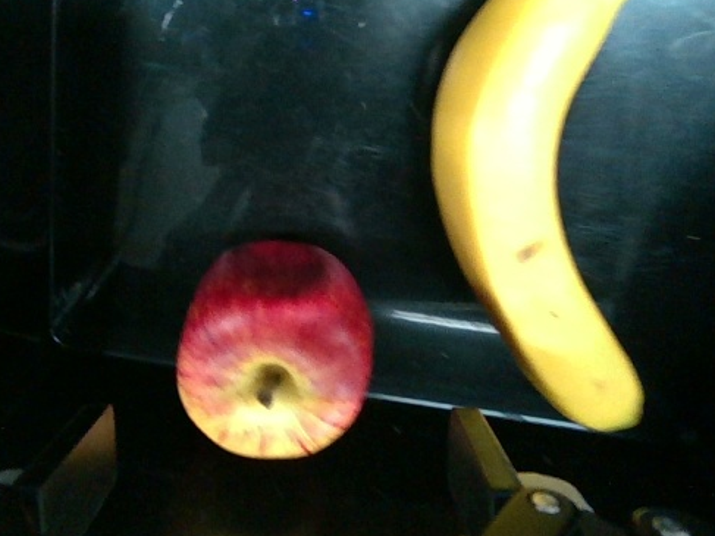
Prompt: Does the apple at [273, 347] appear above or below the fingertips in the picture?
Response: above

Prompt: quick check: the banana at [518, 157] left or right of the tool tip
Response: right

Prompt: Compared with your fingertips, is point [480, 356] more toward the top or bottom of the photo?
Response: top

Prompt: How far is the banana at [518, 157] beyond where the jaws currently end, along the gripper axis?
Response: approx. 2.3 cm

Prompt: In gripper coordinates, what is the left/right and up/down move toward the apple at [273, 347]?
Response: 0.3 cm to the left, 2.4 cm up

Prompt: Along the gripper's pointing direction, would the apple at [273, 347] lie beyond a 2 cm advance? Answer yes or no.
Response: no

